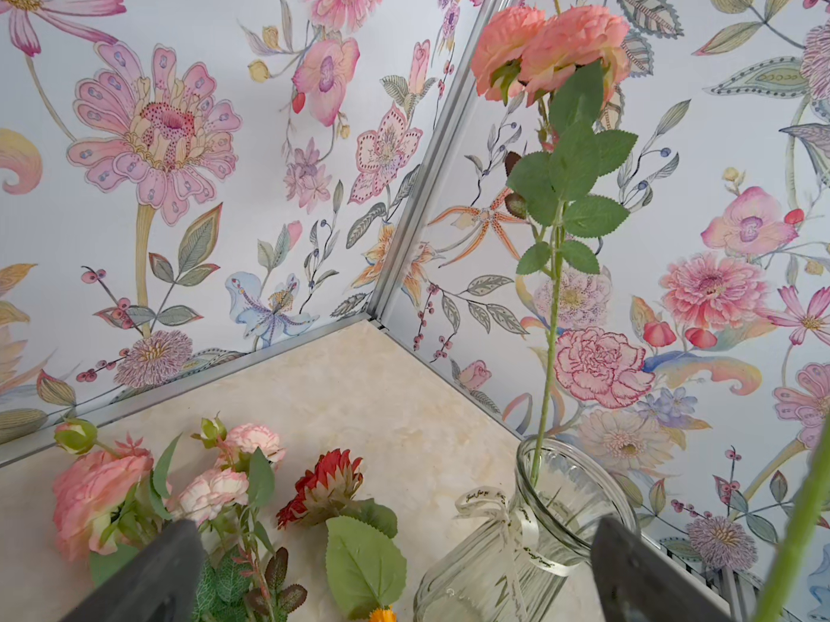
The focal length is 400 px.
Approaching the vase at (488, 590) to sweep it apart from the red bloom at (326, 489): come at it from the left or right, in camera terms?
Left.
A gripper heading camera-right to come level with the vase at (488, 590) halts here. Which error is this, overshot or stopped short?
Stopped short.
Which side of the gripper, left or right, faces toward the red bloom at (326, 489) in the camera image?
Left.
